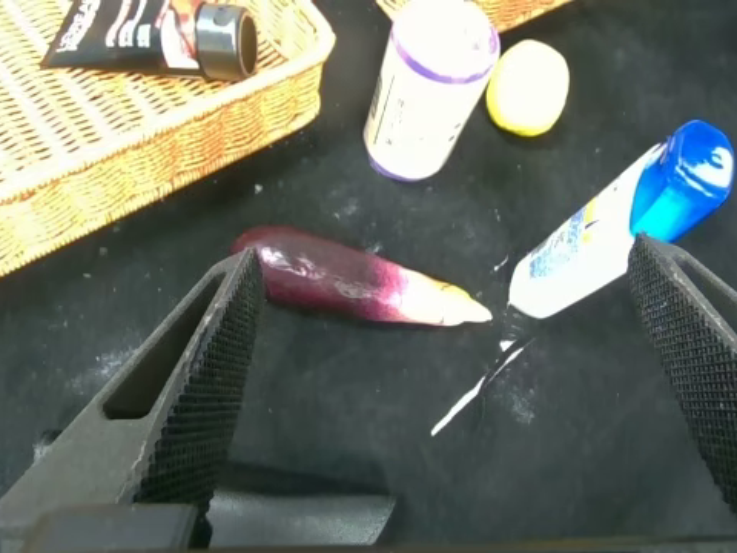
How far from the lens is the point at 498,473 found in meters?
0.305

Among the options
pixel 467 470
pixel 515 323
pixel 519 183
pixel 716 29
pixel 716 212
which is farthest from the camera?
pixel 716 29

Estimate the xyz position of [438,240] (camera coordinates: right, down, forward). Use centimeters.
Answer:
(5.2, -2.6, 36.0)

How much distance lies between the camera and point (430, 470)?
0.298 metres

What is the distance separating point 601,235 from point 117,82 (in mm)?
331

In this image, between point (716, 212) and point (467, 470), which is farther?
point (716, 212)

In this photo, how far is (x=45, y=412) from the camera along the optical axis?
0.274 m

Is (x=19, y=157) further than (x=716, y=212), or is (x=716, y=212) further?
(x=716, y=212)

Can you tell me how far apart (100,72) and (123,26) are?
0.036 metres

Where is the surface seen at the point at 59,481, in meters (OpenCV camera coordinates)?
(-0.041, 0.027, 0.069)

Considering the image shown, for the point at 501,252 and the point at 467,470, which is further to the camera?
the point at 501,252

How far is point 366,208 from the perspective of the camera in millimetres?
359

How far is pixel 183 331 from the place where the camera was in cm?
9.5

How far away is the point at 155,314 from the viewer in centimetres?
30.4

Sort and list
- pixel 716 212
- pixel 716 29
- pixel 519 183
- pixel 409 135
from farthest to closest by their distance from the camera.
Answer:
1. pixel 716 29
2. pixel 716 212
3. pixel 519 183
4. pixel 409 135

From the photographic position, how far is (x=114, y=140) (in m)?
0.269

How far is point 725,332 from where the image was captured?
0.279 ft

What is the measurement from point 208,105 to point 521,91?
232mm

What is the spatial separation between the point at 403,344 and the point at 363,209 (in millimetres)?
102

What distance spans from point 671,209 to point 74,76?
378mm

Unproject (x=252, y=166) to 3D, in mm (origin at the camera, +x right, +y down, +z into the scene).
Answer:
(-80, -77, 354)

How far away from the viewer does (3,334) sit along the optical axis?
0.936 ft

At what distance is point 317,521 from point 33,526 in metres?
0.202
